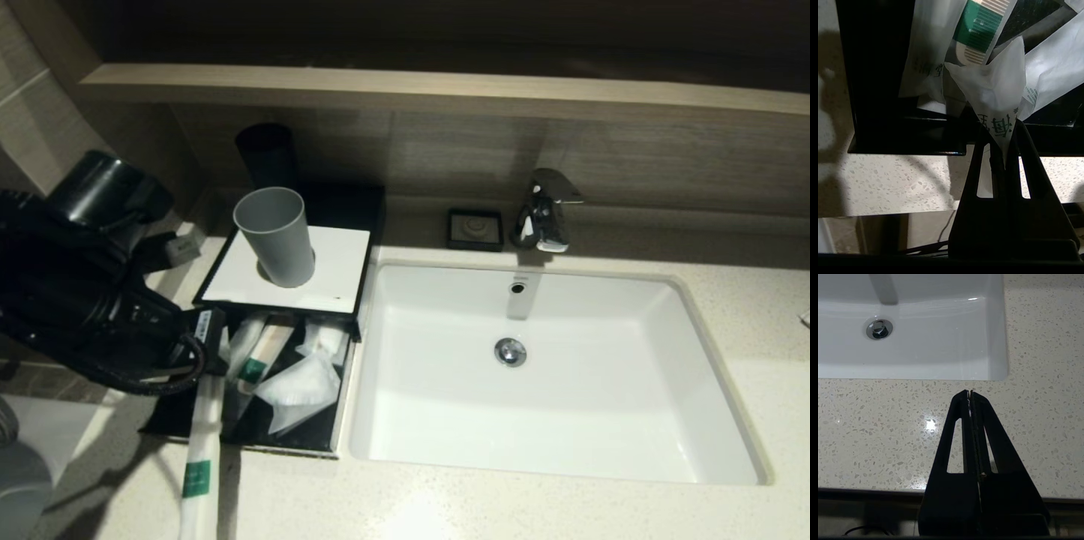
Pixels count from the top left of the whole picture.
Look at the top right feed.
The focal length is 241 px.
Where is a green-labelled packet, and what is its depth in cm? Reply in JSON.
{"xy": [978, 26], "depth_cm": 17.4}
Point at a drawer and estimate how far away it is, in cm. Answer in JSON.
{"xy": [875, 110], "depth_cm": 20.1}
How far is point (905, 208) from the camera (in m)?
0.279
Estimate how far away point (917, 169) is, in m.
0.250
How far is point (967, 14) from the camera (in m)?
0.168
